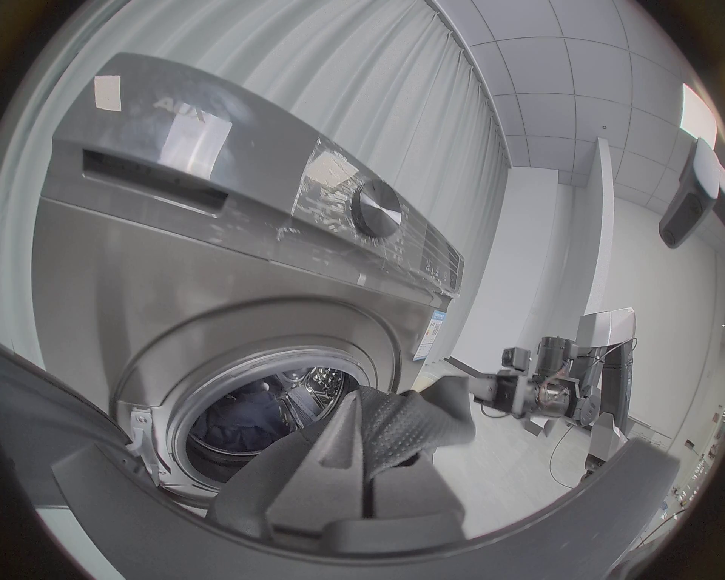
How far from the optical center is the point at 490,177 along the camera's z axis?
171.3 centimetres

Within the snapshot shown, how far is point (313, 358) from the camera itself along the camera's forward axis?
213mm

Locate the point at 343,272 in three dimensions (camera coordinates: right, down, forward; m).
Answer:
(-0.017, -0.017, 0.198)

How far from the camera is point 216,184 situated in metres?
0.102

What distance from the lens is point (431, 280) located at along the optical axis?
0.977 ft

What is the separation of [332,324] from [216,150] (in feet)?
0.639

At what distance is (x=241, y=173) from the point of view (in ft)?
0.361

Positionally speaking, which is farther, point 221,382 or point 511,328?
point 511,328

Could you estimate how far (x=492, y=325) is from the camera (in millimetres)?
2118

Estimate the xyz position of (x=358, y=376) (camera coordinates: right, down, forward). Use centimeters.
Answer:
(-0.4, 13.1, 28.0)

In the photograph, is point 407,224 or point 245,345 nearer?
point 245,345

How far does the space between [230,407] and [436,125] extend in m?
1.687

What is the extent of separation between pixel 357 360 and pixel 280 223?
20.5 cm

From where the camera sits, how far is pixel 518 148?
178.6 centimetres

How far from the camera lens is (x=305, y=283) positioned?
0.579 feet

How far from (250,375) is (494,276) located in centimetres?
270.9

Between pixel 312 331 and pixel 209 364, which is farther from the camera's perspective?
pixel 312 331

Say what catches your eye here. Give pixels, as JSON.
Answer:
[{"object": "textured fabric", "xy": [407, 424]}]
